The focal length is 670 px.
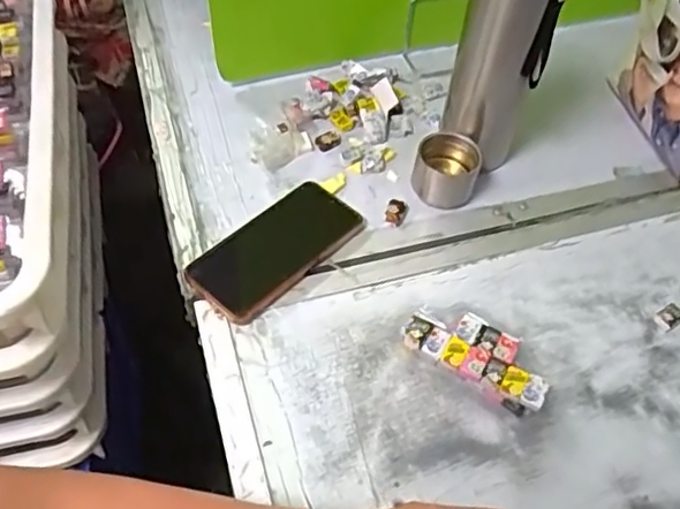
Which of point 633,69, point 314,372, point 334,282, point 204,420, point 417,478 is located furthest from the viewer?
point 204,420

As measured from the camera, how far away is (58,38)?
0.770 m

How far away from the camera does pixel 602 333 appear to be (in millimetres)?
588

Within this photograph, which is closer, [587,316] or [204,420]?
[587,316]

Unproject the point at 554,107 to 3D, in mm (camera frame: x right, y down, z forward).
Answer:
(244, -167, 756)

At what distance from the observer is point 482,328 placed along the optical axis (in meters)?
0.557

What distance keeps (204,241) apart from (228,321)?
101 millimetres

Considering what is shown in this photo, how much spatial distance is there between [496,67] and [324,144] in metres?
0.196

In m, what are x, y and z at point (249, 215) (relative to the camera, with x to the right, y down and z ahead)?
(-0.087, -0.037, 0.638)

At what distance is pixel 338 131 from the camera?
721 mm

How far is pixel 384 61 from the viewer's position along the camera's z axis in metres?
0.790

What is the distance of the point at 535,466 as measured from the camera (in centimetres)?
51.3

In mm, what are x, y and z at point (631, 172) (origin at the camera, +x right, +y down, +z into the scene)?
(310, -88, 708)

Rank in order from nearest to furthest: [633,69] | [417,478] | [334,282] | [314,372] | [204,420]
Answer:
[417,478] < [314,372] < [334,282] < [633,69] < [204,420]

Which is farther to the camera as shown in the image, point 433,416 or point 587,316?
point 587,316

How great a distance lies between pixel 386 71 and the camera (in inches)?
30.33

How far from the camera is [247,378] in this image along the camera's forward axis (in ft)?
1.801

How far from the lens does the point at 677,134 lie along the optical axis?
0.660 metres

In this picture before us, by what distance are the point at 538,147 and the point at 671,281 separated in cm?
19.7

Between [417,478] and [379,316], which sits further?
[379,316]

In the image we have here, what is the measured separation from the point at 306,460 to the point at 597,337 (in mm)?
276

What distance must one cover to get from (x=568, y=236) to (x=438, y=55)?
29.2cm

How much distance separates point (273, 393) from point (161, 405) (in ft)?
2.830
